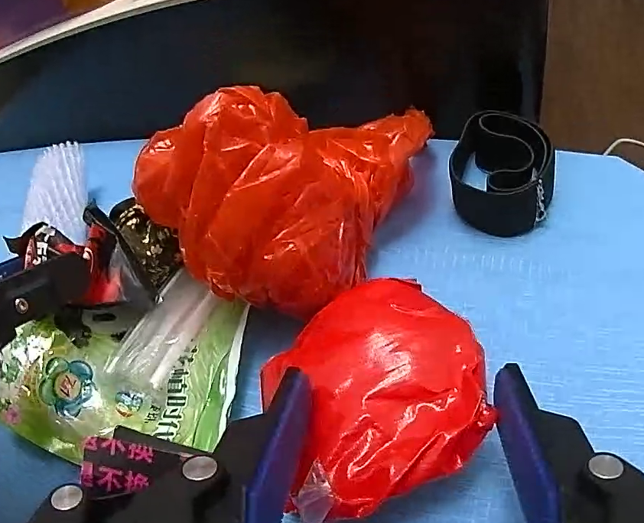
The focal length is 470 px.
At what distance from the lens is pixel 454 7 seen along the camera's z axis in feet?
0.618

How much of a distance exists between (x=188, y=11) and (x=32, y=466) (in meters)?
0.245

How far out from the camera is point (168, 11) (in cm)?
24.0

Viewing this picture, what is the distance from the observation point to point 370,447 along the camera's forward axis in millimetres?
110

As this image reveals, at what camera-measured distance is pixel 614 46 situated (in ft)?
3.144

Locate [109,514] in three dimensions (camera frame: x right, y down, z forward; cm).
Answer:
(-4.1, 4.5, 7.1)

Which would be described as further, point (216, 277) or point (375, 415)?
point (216, 277)

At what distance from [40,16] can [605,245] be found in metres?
0.447

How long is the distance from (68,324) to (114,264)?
0.034m

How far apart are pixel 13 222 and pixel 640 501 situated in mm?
384

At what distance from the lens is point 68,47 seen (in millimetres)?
285

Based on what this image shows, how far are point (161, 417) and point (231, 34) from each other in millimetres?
199

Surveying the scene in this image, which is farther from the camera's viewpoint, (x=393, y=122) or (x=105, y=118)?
(x=105, y=118)

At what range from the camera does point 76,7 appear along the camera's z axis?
11.75 inches

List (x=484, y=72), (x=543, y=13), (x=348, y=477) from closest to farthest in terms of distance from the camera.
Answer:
(x=348, y=477), (x=543, y=13), (x=484, y=72)

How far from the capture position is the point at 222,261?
143mm

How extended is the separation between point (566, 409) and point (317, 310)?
9.2 centimetres

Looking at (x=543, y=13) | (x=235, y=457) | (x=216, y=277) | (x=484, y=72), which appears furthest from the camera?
(x=484, y=72)

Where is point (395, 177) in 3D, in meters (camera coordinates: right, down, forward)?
(0.030, -0.035, 0.190)

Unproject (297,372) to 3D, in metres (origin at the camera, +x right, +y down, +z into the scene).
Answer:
(-0.007, 0.028, 0.117)

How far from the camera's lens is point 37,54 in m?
0.300

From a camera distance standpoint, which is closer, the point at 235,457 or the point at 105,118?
the point at 235,457

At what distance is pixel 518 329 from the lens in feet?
0.524
